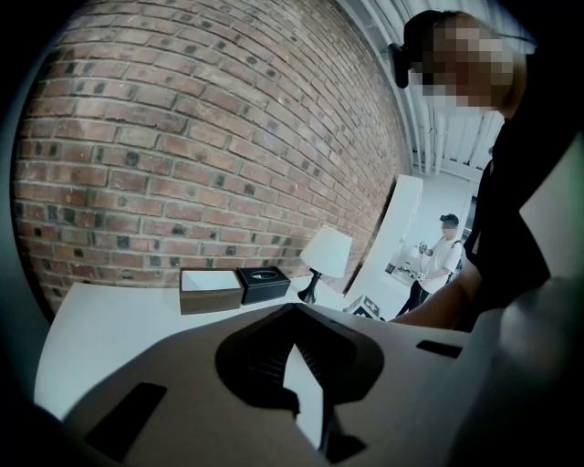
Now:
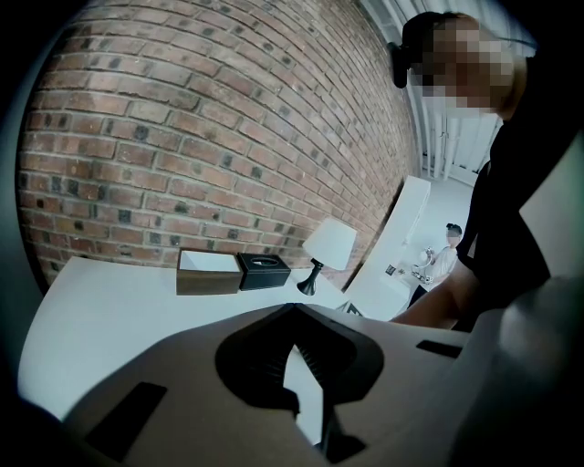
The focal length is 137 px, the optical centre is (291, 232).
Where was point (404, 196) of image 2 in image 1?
[397, 195]
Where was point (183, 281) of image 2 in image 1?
[187, 302]
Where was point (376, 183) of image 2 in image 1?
[368, 186]
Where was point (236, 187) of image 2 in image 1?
[231, 205]
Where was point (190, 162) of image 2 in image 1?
[183, 185]
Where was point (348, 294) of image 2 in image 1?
[349, 296]
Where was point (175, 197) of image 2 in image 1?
[171, 220]
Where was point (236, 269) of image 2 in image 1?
[237, 285]
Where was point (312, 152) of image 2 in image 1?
[303, 164]
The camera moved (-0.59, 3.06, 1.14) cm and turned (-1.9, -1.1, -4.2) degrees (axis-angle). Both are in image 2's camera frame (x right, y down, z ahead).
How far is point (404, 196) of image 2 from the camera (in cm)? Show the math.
In image 1: (397, 195)
Lens distortion: too large to triangulate
Depth by eye ≈ 121.9 cm
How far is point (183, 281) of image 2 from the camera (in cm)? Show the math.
In image 1: (187, 302)
Lens distortion: too large to triangulate
Depth by eye ≈ 31.8 cm
